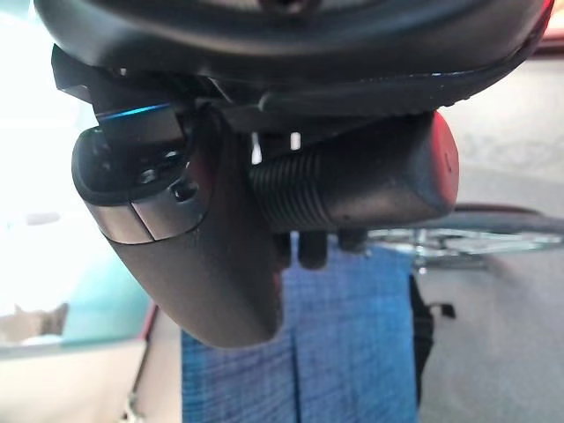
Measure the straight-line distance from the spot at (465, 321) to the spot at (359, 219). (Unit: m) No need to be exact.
Just about 0.85m.
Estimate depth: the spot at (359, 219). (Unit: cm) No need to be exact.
That's 7cm.
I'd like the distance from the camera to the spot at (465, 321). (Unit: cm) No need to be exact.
Approximately 72cm.
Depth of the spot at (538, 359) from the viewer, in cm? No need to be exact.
Around 59cm.
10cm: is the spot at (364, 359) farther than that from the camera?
yes
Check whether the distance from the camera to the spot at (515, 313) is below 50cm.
no
